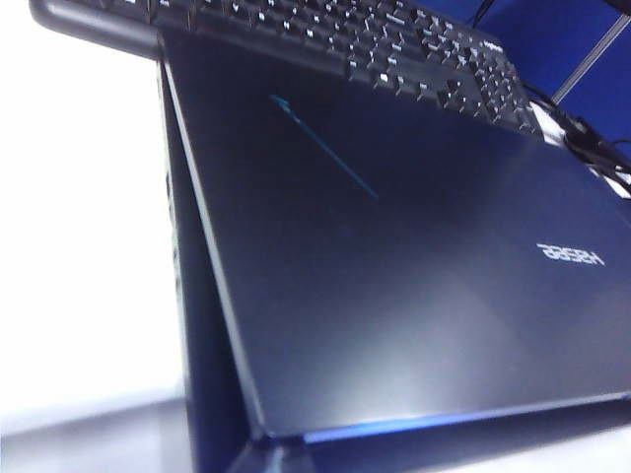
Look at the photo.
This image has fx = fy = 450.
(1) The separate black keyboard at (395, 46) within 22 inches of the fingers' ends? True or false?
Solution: True.
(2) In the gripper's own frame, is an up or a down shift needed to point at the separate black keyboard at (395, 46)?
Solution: Up.
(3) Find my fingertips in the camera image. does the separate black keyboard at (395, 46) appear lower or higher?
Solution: Higher.
